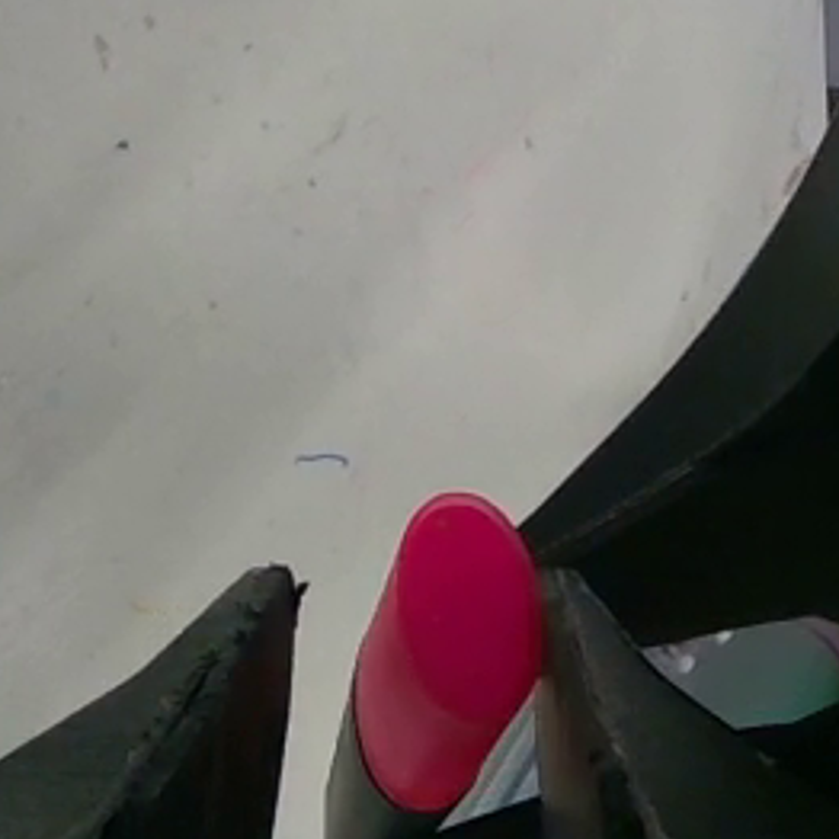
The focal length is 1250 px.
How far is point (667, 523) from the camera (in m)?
0.149
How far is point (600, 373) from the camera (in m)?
0.501
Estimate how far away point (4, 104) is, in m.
0.243
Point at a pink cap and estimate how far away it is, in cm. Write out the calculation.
Position in the image: (453, 642)
Edges: (396, 801), (504, 517)
Size in pixels = √((504 − 396)² + (801 − 517)²) = 304 px
Real size ≈ 3.5 cm
Distance from the camera = focal length × real size / size in pixels = 1250 × 3.5 / 304 = 14.4 cm
